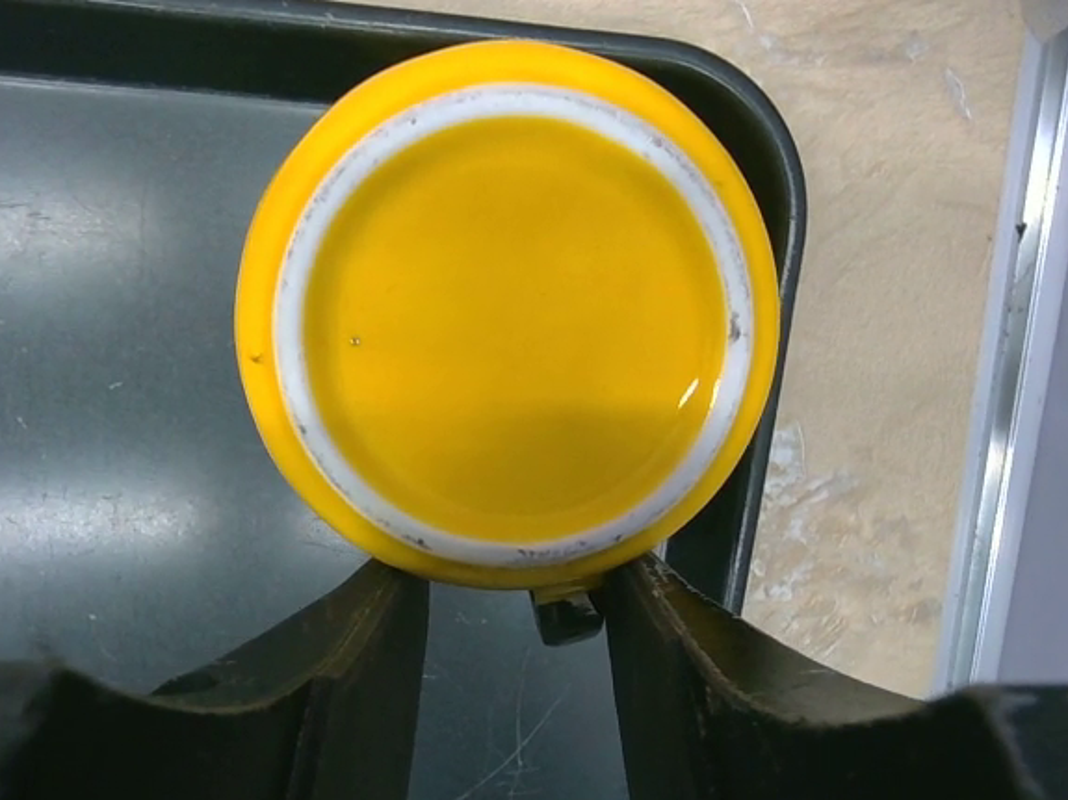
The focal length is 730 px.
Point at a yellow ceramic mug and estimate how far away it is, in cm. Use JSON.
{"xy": [506, 288], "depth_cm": 10.5}
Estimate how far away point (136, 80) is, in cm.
16.6
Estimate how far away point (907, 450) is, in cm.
20.8
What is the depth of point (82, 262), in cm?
17.6
